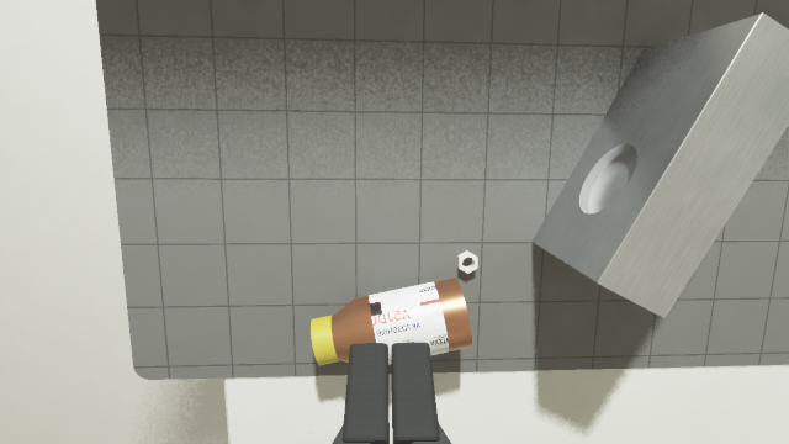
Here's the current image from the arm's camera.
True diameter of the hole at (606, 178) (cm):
4.6
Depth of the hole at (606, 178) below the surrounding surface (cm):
0.7
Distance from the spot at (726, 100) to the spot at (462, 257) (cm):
16.8
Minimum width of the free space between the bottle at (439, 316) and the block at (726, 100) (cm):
6.0
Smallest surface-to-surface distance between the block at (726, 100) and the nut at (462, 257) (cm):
4.1
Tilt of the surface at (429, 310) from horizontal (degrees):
36
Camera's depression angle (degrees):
79
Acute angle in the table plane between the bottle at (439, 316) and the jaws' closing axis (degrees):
10
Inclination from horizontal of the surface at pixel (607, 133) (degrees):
90
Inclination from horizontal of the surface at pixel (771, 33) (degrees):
0
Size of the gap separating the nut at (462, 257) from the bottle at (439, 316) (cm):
0.8
